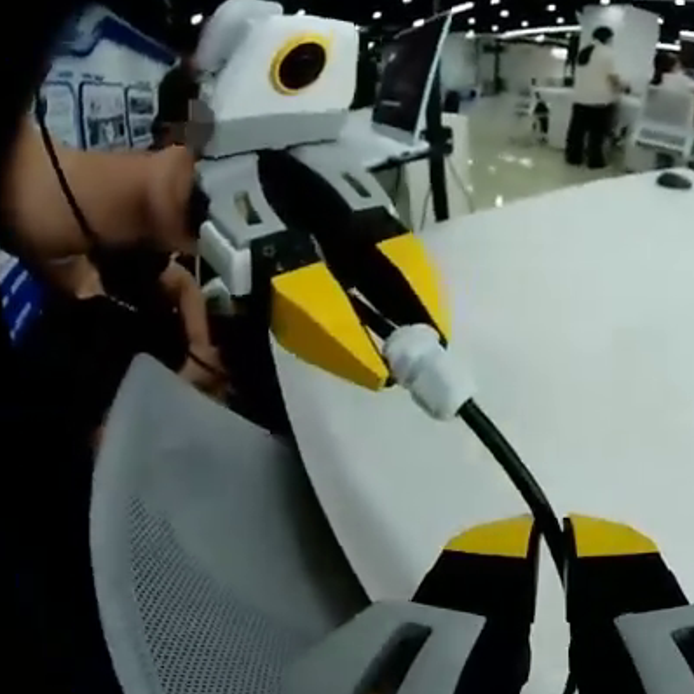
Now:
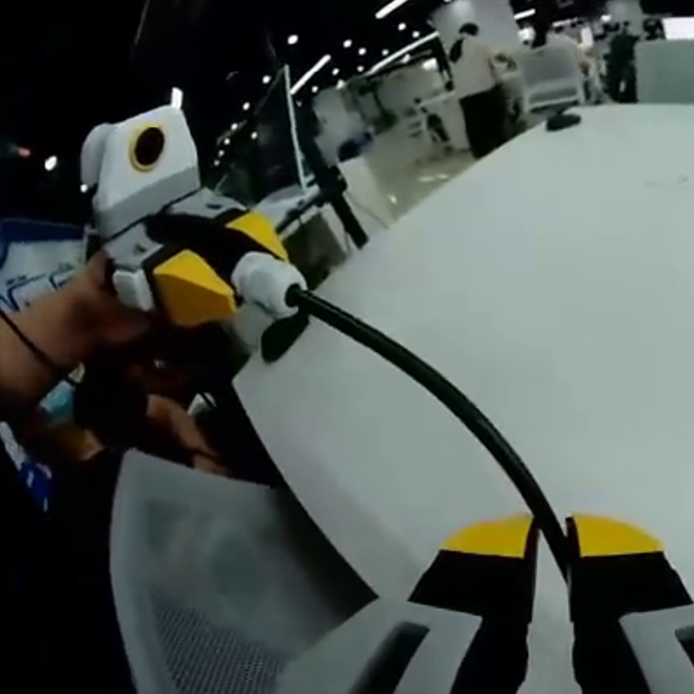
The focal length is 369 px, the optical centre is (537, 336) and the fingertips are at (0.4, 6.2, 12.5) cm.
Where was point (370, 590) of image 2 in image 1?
[363, 588]
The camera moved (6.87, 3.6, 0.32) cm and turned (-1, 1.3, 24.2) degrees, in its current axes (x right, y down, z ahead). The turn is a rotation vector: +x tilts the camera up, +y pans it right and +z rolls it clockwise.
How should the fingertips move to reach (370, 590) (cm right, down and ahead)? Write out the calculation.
Match in image 1: (363, 588)
Lens distortion: too large to triangulate
Depth by eye ≈ 20.1 cm
Right of the camera ≈ -12.1 cm
Down from the camera ≈ 18.4 cm
From the fingertips = (right, down, depth) - fingertips = (-12.1, 18.4, 20.1) - (0.4, 6.2, 12.5) = (-12.5, 12.2, 7.6) cm
Between the fingers? no
